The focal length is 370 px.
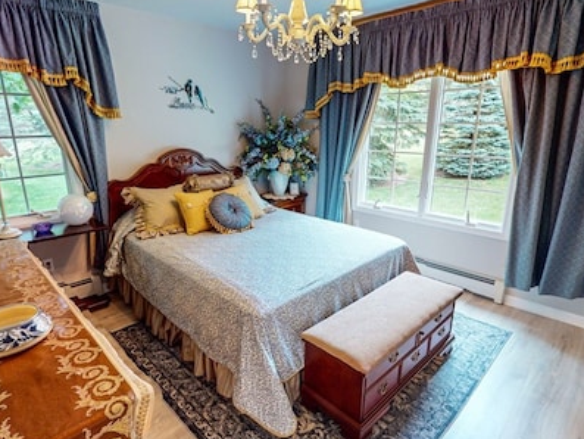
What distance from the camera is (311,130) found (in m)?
4.06

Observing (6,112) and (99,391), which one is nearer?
(99,391)

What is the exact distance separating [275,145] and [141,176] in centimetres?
144

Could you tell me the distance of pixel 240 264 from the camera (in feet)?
7.41

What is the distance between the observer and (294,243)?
2654 mm

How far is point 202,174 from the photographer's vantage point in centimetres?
355

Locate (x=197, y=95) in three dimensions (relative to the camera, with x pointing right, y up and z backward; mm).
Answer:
(-914, 1193, -3471)

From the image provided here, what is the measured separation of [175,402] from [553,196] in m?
2.88

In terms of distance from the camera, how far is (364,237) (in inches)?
110

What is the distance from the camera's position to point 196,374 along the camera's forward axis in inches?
86.3

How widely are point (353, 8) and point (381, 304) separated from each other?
5.00 feet

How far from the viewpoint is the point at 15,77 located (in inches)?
101

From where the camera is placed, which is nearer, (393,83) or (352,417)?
(352,417)

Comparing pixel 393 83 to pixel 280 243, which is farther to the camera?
pixel 393 83

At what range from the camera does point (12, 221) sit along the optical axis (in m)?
2.67

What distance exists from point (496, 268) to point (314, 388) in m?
2.07

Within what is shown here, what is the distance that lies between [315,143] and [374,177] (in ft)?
2.53

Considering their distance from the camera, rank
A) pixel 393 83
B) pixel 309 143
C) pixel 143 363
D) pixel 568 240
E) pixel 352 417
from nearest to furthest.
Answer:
pixel 352 417 → pixel 143 363 → pixel 568 240 → pixel 393 83 → pixel 309 143

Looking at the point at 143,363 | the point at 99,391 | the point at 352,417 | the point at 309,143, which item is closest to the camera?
the point at 99,391

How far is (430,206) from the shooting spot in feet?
11.5

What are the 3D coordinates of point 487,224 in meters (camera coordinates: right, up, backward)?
(1.64, -0.04, -3.23)

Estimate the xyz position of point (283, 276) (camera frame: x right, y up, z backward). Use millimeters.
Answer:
(-59, -327, -2130)

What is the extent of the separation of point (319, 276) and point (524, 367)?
144 centimetres
